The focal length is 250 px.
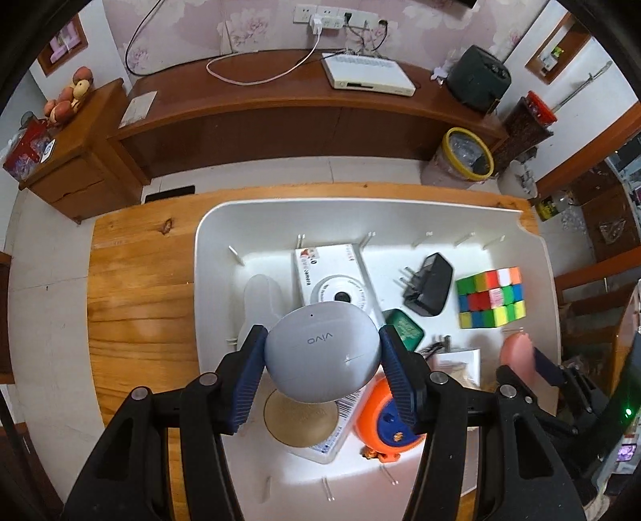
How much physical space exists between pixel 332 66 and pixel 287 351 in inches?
36.66

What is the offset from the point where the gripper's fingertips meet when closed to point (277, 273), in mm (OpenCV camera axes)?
(-38, -30, 82)

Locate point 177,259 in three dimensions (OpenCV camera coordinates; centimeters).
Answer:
(-13.5, -0.8, 20.3)

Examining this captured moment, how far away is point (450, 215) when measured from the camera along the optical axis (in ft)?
0.584

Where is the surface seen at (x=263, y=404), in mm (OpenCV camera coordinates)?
(-49, 116, 182)

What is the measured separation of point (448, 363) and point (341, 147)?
0.969 m

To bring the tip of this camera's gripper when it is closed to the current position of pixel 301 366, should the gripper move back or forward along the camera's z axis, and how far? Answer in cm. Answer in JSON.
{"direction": "back", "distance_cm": 3.5}

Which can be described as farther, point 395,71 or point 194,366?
point 395,71

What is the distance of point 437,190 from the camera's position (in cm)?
26.7

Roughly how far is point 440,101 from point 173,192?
1.188 metres

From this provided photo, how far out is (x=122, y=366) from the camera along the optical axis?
0.551ft

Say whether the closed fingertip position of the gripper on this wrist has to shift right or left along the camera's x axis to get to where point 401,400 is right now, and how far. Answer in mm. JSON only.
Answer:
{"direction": "right", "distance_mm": 29}

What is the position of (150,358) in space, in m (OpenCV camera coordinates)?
(-0.159, 0.084, 0.177)

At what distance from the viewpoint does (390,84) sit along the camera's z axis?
669 mm

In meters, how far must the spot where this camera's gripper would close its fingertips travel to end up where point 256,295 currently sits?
0.076

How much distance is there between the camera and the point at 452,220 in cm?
18.9

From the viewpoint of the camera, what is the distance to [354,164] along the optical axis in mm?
1030

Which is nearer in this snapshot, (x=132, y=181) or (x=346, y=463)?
(x=346, y=463)

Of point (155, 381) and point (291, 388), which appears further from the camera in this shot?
point (155, 381)

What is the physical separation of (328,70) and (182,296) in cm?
86.5

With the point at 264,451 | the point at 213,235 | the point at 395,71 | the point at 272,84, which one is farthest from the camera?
the point at 395,71

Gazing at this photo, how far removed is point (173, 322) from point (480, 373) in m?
0.319

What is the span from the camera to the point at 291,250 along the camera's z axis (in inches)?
8.43

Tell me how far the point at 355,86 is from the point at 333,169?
15.56 inches

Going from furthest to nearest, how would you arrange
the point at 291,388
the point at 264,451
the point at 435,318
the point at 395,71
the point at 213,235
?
the point at 395,71 > the point at 435,318 > the point at 264,451 > the point at 213,235 > the point at 291,388

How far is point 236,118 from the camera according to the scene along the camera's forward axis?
68.3 centimetres

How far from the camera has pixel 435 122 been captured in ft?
2.575
